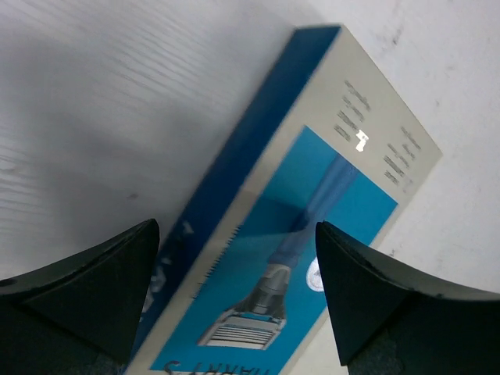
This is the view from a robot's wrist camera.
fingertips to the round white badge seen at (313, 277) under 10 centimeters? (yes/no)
yes

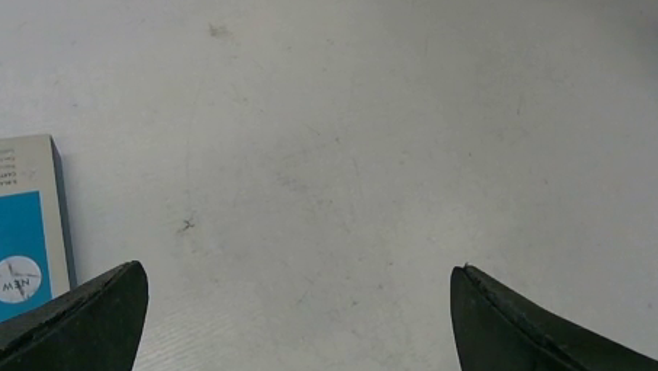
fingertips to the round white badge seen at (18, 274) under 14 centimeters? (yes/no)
no

